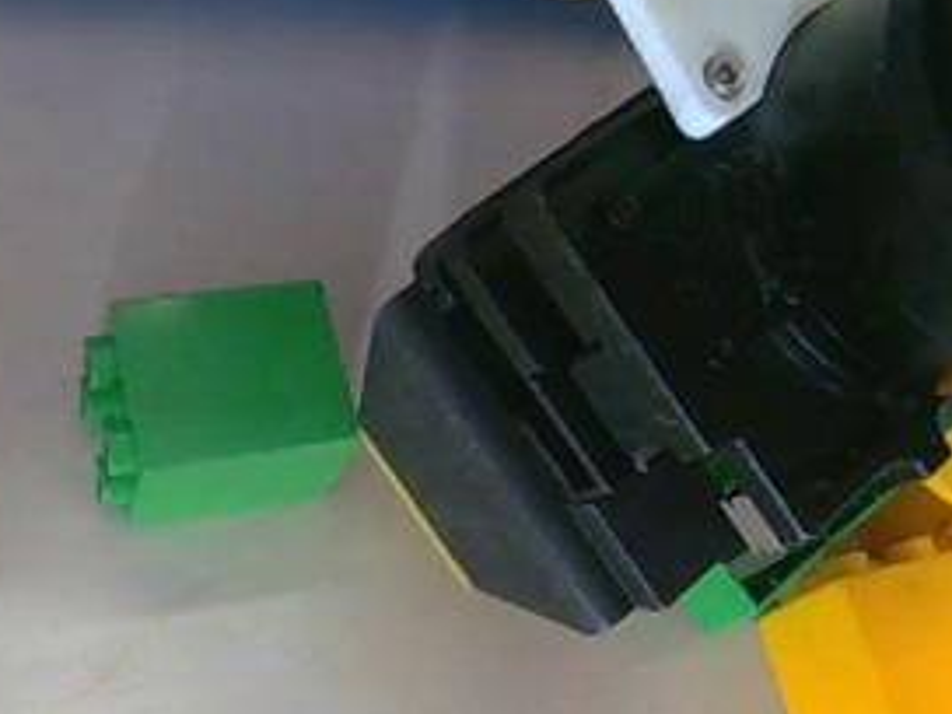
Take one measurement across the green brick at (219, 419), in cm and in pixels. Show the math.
Physical span ≈ 4.1 cm
Opposite edges: (201, 293), (233, 514)
Span in the image = sqrt((233 - 201)^2 + (514 - 293)^2) = 223 px
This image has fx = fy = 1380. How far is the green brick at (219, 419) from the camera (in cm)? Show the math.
Distance from the camera = focal length * physical span / span in the image = 1380 * 4.1 / 223 = 25.4 cm
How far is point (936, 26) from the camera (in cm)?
15.2
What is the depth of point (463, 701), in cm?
26.1
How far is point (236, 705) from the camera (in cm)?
24.9
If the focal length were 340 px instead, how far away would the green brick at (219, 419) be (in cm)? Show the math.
Distance from the camera = focal length * physical span / span in the image = 340 * 4.1 / 223 = 6.3 cm
